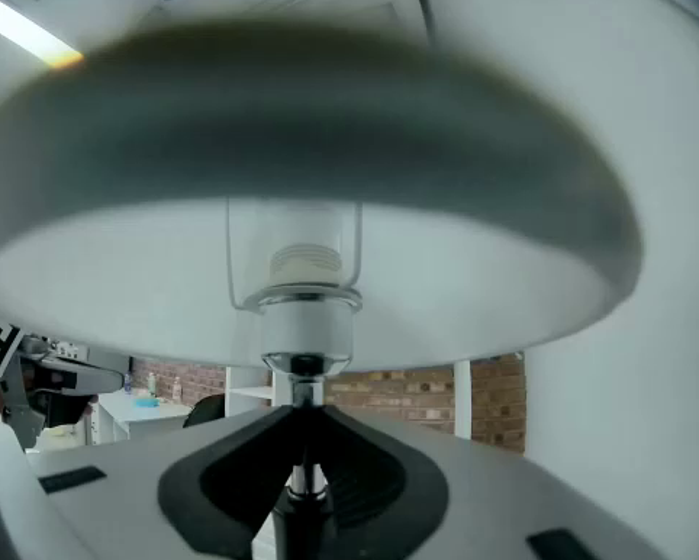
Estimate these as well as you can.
From where the camera sits, does pixel <474, 375> lie nearer than pixel <206, 380>? -> Yes
Could you estimate how far pixel <399, 406> is from the camera? Tell me briefly. -> It's about 35.0 inches away.
How far into the scene is pixel <134, 382>, counting from the camera? Tell me briefly. -> Pixel <134, 382> sits about 60.2 inches away.
Any idea how far pixel <431, 401> is from pixel <399, 406>? Tell me briefly. -> Straight line: 5.6 inches.
Checking: how far is pixel <415, 411> from my camera right now? Tell me briefly. -> Looks like 34.0 inches.
Give me the depth of pixel <431, 401>. Tell me briefly. -> Looks like 33.9 inches.
what depth is pixel <311, 311> at
Tell me briefly. -> I'd estimate 3.8 inches.
